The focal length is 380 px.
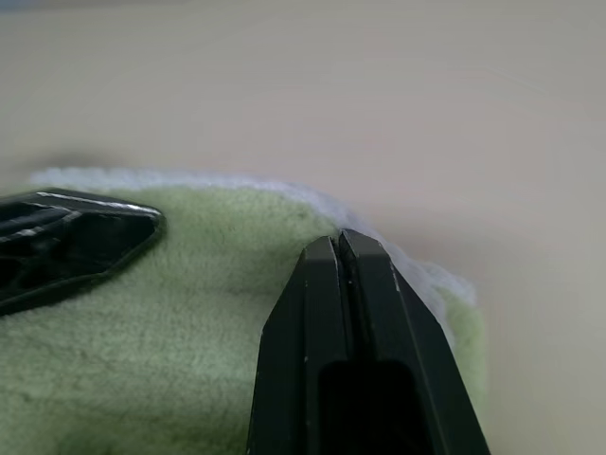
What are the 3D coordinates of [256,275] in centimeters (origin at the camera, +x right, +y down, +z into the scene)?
(-1.2, 1.3, 10.0)

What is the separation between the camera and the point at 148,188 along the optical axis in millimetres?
116

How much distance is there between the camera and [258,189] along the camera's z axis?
10.8cm

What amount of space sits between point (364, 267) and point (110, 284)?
71 mm

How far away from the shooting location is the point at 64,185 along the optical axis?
12.1 cm

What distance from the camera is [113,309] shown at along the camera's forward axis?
0.324 ft

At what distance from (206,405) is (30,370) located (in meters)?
0.047

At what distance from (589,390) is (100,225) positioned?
0.430ft

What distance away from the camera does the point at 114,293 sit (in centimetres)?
10.1

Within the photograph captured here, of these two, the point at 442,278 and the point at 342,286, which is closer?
the point at 342,286

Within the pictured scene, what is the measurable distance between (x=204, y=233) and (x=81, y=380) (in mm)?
47

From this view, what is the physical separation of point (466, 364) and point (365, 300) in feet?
0.144

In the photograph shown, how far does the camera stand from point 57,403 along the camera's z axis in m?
0.088

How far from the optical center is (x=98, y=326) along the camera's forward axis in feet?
0.317

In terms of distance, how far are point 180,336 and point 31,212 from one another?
2.12 inches

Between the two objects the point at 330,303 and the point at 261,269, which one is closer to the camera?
the point at 330,303

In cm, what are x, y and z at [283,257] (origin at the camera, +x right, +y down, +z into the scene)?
(-0.5, 0.8, 10.0)

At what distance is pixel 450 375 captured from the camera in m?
0.060

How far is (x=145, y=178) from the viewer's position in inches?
4.72

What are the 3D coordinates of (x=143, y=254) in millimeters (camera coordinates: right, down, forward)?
(-45, 8, 105)

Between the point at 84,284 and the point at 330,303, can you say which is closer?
the point at 330,303
